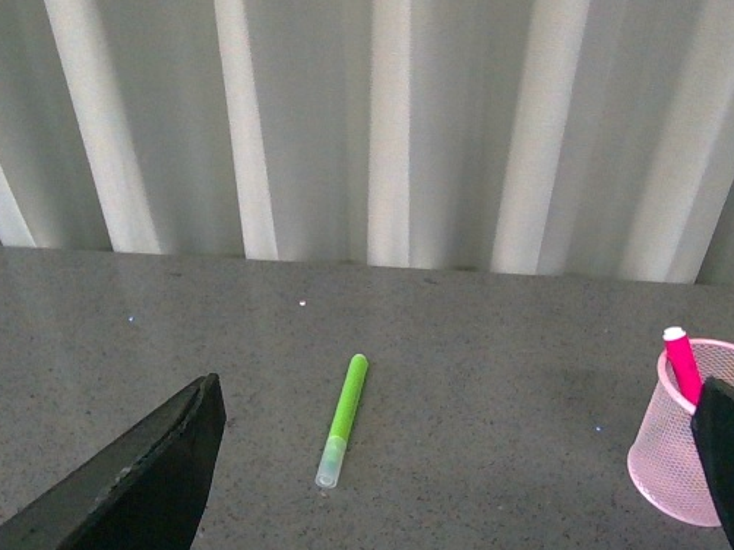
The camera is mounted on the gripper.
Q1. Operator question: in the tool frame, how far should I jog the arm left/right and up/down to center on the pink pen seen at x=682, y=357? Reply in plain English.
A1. You'd move 6.5 inches to the right and 6.0 inches down.

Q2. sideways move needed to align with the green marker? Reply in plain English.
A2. Roughly 2.3 inches to the left.

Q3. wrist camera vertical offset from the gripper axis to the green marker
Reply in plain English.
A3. I'd say 10.3 inches down.

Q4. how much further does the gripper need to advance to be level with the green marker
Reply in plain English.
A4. Something like 8.7 inches.

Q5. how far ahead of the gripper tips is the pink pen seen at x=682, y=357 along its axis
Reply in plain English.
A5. Still 8.1 inches.

